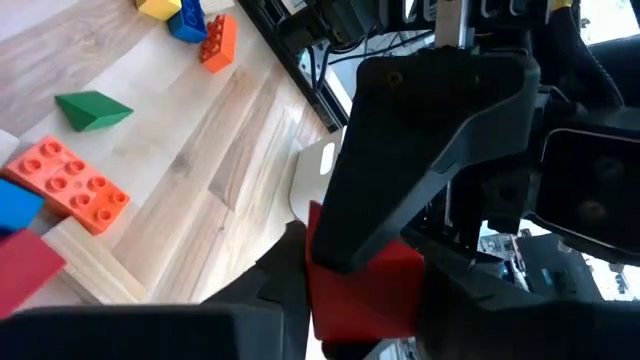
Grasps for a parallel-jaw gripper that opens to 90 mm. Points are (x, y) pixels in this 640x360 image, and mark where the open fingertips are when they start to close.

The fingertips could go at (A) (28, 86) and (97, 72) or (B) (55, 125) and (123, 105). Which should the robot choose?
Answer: B

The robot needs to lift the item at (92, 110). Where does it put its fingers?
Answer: [[59, 136], [133, 115]]

